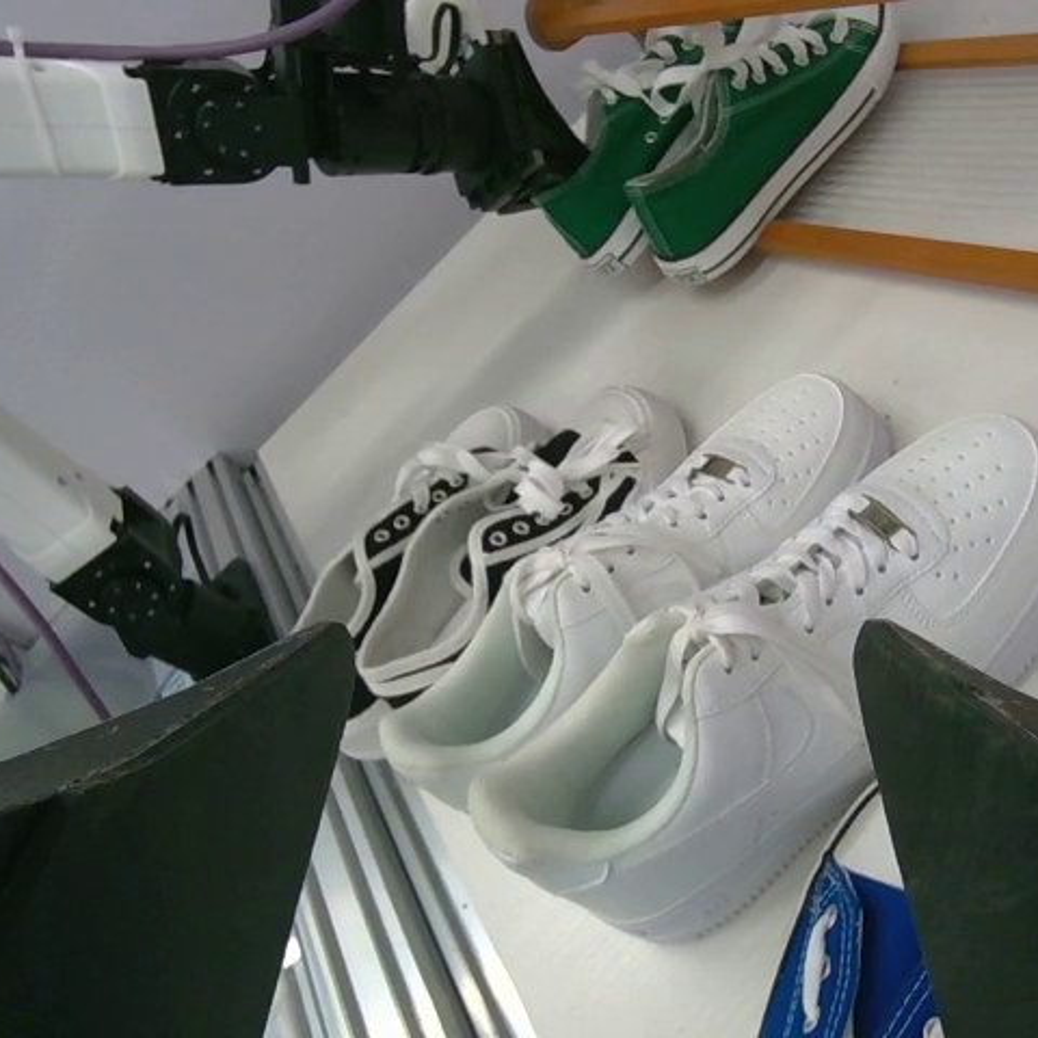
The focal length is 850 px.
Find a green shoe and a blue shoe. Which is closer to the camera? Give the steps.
Green shoe: pixel (799, 81), depth ≈ 53.2 cm
Blue shoe: pixel (850, 978), depth ≈ 27.8 cm
Comparison: 27.8 < 53.2
Closer to the camera: blue shoe
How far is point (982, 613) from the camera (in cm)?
32.7
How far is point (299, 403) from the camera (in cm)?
90.9
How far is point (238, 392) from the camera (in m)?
0.869
